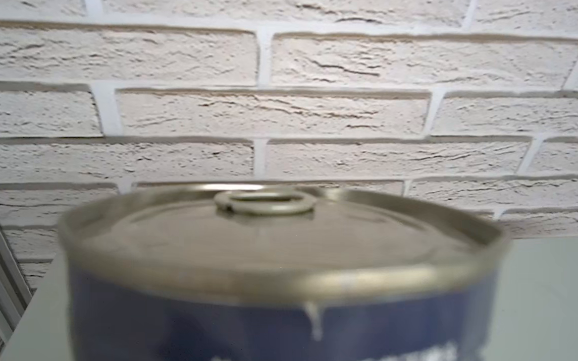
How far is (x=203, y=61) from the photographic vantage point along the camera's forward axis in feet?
1.04

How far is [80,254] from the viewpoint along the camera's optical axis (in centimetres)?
4.0

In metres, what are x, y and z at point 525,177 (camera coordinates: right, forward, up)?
(0.290, 0.442, -0.001)

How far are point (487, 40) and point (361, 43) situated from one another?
12.1 cm

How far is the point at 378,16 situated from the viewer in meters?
0.32

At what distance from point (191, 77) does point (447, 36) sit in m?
0.24

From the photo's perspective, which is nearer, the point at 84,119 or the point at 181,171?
the point at 84,119

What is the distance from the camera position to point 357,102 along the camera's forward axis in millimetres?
359

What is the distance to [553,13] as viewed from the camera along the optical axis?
0.35 meters

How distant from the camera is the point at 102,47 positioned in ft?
0.98

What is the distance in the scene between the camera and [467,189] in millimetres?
439

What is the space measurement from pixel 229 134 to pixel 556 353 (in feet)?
1.00

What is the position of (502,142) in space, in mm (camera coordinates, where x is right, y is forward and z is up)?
(240, 411, 36)

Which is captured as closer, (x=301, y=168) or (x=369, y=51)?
(x=369, y=51)

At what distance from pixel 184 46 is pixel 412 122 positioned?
0.24 m

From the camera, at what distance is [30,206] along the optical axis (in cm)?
35.2

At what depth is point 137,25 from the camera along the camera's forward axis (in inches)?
11.61

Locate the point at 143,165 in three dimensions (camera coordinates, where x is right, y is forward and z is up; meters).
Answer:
(-0.153, 0.353, 0.013)

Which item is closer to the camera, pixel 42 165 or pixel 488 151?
pixel 42 165

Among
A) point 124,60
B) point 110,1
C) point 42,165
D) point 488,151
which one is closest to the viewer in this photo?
point 110,1

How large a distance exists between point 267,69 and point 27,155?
249 mm

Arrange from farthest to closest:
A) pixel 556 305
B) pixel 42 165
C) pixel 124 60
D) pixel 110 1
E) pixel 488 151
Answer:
pixel 488 151 > pixel 42 165 > pixel 124 60 > pixel 110 1 > pixel 556 305

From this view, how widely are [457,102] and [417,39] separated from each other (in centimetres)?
8.2
